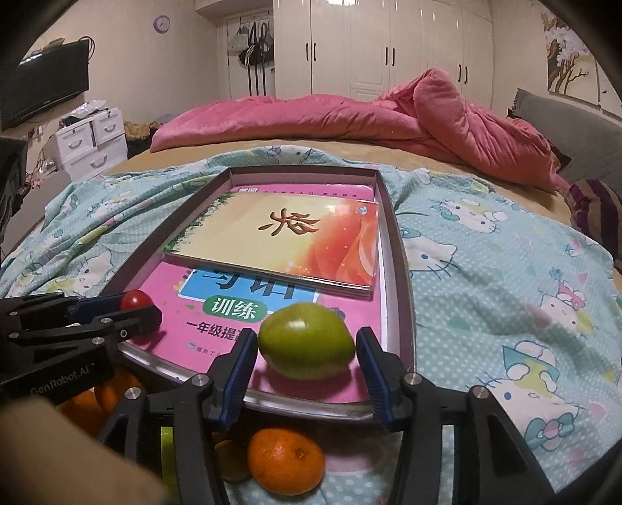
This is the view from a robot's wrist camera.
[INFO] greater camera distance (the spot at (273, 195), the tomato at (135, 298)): spot at (273, 195)
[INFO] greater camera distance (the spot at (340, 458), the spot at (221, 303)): spot at (221, 303)
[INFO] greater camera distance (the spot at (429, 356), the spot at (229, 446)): spot at (429, 356)
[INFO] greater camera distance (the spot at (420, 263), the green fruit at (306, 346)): spot at (420, 263)
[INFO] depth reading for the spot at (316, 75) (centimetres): 185.9
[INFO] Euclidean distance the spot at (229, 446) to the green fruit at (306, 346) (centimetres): 6.8
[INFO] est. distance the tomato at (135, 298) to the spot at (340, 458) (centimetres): 16.4
